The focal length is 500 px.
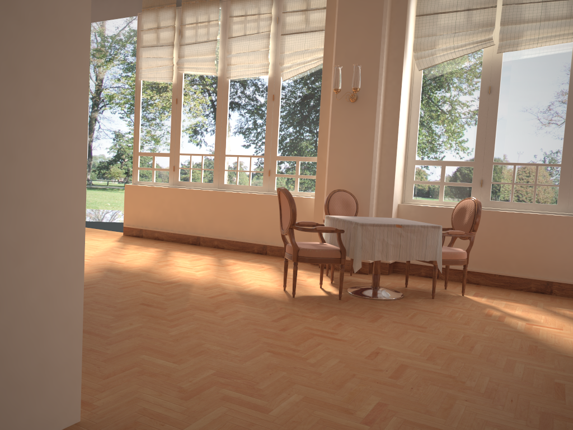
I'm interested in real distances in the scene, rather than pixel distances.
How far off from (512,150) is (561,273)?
1341 millimetres

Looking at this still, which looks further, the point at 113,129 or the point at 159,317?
the point at 113,129

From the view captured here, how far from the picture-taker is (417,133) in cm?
569

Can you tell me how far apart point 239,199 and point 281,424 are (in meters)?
4.90

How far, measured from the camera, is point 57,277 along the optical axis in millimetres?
1782

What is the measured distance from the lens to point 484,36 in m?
5.12

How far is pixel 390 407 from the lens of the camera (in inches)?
86.9

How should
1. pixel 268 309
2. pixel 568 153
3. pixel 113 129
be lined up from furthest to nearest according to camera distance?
1. pixel 113 129
2. pixel 568 153
3. pixel 268 309

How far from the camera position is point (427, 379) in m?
2.56

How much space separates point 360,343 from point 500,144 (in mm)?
3263

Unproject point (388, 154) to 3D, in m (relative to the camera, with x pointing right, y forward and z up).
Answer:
(1.13, 5.50, 0.73)

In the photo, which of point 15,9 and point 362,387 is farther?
point 362,387

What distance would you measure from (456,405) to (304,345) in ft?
3.23

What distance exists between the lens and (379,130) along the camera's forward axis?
543cm

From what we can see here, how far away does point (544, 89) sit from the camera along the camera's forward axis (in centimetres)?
507

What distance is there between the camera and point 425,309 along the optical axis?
4071mm

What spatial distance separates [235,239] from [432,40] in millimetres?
3459

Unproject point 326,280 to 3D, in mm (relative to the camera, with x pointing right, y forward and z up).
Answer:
(409, 5073, -605)

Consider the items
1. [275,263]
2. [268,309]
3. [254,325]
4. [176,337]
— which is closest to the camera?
[176,337]

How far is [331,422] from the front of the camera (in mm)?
2034

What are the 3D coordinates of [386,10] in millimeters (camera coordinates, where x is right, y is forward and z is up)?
(1078, 5328, 2261)

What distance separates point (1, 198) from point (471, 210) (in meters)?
4.07
